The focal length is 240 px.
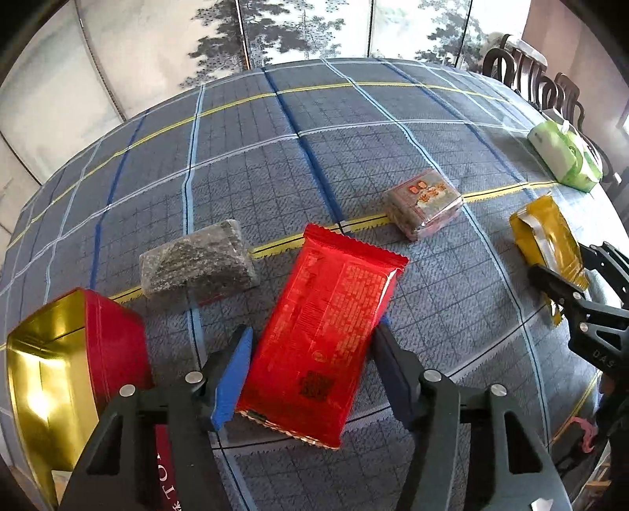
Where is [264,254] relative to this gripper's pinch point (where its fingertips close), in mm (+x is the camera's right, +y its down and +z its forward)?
(-30, -43, 16)

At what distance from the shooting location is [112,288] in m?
0.139

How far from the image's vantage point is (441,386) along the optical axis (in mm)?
66

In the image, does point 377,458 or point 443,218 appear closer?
point 377,458

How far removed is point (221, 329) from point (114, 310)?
6.8 cm

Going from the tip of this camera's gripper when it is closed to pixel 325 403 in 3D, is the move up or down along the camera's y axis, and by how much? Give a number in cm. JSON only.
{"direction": "down", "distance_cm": 2.7}

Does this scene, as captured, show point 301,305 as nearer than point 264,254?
Yes

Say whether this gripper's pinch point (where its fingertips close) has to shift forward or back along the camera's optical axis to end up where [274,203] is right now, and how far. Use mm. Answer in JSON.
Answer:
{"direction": "forward", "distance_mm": 32}

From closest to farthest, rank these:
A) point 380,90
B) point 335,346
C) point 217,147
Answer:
1. point 335,346
2. point 217,147
3. point 380,90

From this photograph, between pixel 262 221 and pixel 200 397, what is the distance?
0.384 ft

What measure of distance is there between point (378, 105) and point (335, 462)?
320 millimetres

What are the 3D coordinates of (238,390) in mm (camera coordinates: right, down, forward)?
(-30, 51, 86)

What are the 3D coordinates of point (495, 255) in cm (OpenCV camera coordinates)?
(13.4, -0.9, 14.2)

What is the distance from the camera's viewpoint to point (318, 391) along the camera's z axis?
100 millimetres

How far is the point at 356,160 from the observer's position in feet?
0.587

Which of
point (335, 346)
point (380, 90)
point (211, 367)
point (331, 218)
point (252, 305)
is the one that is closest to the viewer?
point (211, 367)

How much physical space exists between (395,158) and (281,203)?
105 mm

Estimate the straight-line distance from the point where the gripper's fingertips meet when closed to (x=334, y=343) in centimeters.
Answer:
2.6

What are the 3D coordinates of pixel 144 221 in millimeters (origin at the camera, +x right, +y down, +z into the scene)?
(-140, -38, 163)

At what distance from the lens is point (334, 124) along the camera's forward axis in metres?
0.204

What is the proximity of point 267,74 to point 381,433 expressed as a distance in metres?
0.435

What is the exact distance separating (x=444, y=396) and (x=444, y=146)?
0.224 meters

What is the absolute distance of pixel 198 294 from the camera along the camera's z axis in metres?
0.118

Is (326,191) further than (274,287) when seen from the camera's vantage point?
Yes

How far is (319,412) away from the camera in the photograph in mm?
97

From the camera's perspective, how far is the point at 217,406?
64 mm

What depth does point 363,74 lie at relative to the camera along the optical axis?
27.0 cm
